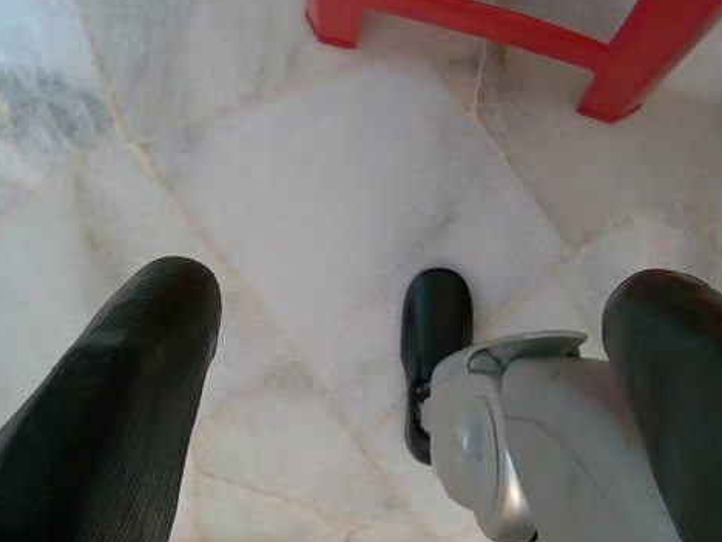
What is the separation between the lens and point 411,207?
62.1cm

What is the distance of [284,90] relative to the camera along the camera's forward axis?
635mm

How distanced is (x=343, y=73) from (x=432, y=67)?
0.296 ft

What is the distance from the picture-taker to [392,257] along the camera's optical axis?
622 mm

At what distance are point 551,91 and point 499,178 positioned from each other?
0.100 m

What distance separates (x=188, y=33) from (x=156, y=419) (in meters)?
0.643

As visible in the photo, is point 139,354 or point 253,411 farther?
point 253,411

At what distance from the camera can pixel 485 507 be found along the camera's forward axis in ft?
0.945

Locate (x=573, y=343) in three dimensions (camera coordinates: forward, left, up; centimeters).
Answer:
(28.2, -9.7, -3.3)

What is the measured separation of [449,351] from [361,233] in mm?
144

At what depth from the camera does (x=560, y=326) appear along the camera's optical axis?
620mm

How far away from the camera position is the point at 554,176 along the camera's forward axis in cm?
62.5

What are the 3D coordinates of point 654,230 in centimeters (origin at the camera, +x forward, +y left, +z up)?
(62.6, -29.9, 4.1)

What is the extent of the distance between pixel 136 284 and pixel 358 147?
556 mm

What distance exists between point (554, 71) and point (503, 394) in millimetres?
443

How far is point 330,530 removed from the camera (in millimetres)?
639

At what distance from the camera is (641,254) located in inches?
24.56

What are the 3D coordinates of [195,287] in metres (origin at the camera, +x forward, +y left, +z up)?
(0.096, 0.026, -0.003)

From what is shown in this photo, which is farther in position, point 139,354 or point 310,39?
point 310,39

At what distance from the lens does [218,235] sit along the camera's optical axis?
2.057ft

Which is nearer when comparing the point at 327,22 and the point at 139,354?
the point at 139,354
